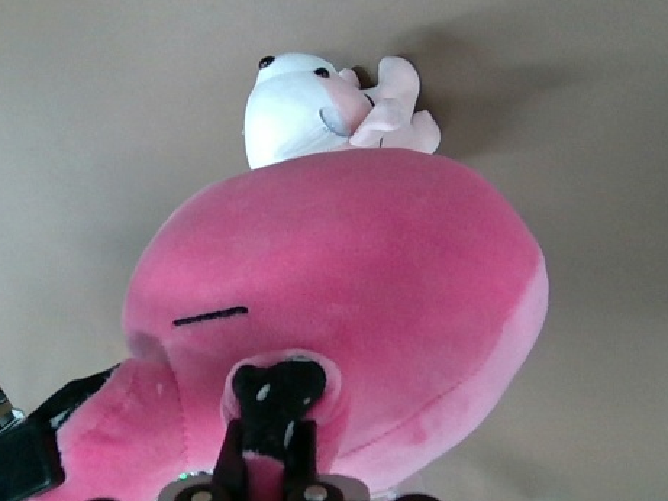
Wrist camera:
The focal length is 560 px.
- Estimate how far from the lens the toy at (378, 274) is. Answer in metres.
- Approx. 0.180 m
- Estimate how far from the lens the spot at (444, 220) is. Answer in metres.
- Approx. 0.189 m
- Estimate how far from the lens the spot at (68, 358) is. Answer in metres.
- Approx. 1.182 m
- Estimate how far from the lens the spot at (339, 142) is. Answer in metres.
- Approx. 0.393 m
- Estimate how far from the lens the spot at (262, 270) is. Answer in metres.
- Approx. 0.192 m
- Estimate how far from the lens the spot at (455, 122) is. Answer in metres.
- Approx. 0.506 m
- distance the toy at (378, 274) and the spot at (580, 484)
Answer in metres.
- Approx. 0.589 m
